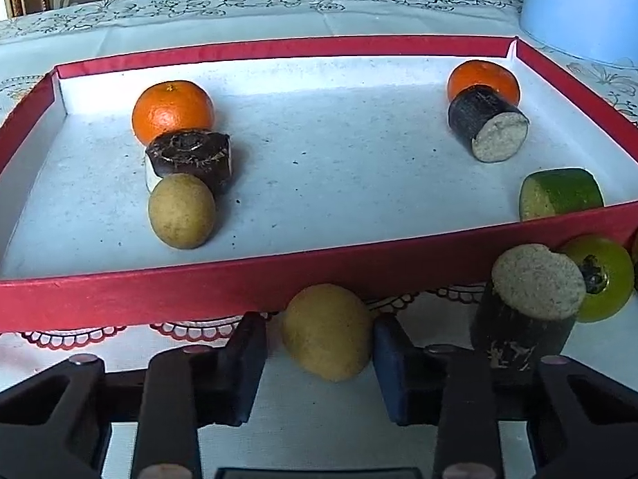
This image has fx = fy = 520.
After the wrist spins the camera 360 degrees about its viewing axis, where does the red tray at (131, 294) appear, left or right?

Left

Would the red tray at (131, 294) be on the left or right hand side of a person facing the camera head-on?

Right

